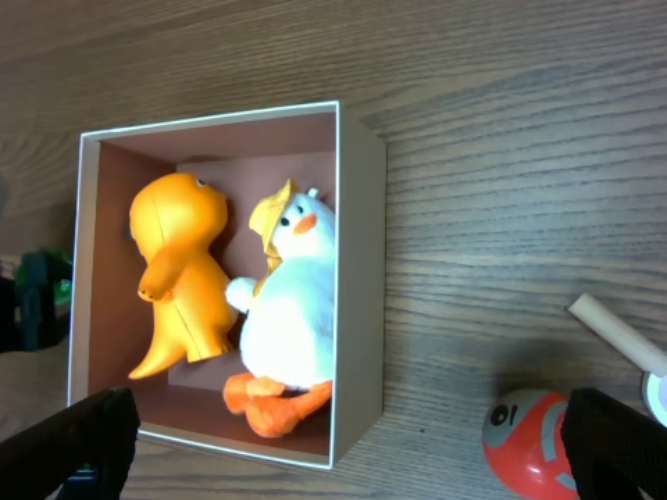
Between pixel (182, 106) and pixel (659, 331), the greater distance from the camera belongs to pixel (182, 106).
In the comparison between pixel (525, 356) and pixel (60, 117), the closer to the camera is pixel (525, 356).
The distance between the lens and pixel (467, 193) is 29.6 cm.
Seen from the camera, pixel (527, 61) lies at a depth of 28.6 cm.
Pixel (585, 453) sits 8.4 cm from the camera.
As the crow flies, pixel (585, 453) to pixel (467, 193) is 22.9 cm.
